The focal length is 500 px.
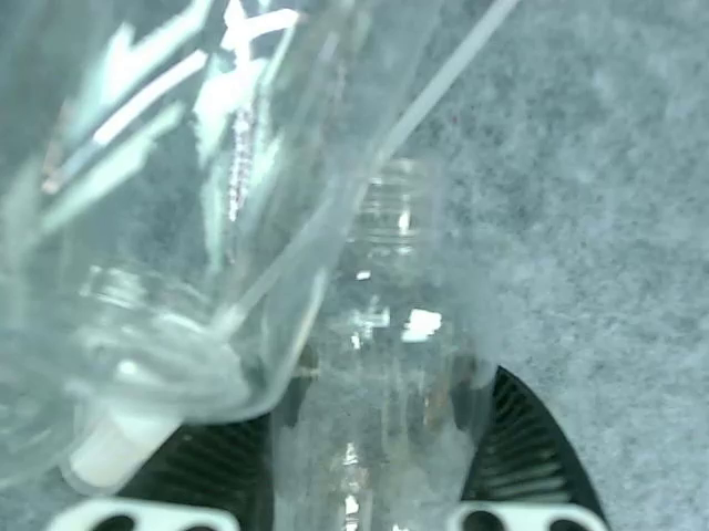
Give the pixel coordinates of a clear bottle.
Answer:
(388,444)

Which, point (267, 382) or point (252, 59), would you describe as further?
point (267, 382)

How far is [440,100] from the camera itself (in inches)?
4.03

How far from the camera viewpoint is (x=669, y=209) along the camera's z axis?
0.113 m

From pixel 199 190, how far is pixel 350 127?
0.121ft

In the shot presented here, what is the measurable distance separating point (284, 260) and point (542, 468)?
0.071 meters

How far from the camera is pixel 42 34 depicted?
0.099m

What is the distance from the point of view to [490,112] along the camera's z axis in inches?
4.05

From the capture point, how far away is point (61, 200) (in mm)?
112

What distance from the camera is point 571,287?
0.388 feet

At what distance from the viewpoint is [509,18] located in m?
0.097

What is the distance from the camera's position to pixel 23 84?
4.04 inches

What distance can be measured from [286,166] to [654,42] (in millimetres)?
80

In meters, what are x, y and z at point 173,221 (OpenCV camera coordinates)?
(-0.045, -0.010, 0.116)

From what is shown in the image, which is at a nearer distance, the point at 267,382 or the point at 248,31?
the point at 248,31

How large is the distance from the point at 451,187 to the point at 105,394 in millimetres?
97

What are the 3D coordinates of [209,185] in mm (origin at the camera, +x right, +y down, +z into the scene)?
(-36, -18, 113)
